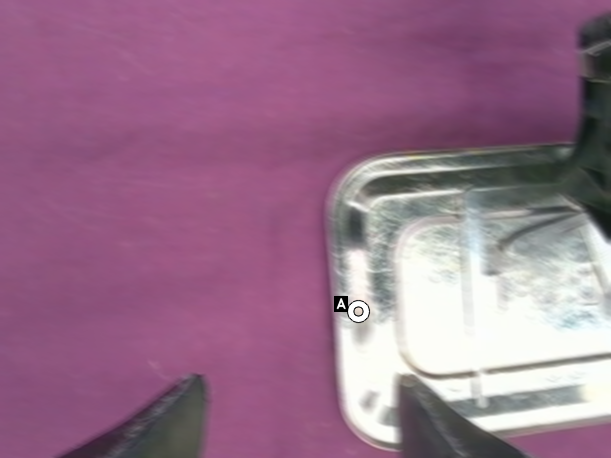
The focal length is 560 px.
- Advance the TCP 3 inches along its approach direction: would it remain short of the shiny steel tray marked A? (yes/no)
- yes
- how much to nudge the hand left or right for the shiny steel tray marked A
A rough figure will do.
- It's 1 inch right.
